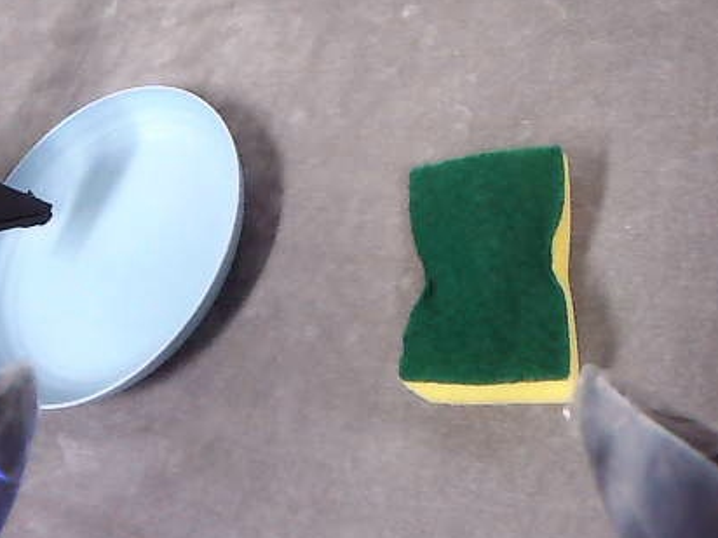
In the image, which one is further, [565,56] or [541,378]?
[565,56]

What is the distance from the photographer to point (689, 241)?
1.057ft

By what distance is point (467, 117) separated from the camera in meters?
0.392

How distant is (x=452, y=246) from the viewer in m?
0.329

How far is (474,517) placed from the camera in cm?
31.7

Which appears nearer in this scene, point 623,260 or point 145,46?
point 623,260

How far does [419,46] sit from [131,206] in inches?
7.64

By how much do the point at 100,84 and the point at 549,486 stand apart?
40.4 centimetres

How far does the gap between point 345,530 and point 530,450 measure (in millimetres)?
85

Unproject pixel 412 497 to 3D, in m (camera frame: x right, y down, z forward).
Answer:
(0.022, 0.094, 0.331)

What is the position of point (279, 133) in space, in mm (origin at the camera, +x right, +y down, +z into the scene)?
(-45, -78, 444)

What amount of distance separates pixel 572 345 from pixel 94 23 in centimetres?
44.1

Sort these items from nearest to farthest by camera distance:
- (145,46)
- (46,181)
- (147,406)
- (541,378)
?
(541,378)
(147,406)
(46,181)
(145,46)

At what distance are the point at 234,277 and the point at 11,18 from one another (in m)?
0.371

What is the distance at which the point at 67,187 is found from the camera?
491 mm

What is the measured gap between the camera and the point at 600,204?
34.4 cm

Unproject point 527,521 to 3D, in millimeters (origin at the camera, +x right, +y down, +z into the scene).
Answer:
(63, 96, 308)

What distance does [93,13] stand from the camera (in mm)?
578

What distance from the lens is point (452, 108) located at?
0.398m

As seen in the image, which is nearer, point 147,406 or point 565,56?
point 565,56

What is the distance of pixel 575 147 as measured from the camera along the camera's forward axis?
360 millimetres

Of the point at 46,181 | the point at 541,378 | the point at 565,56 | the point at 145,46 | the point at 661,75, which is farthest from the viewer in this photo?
the point at 145,46

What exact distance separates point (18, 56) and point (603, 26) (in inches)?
17.58
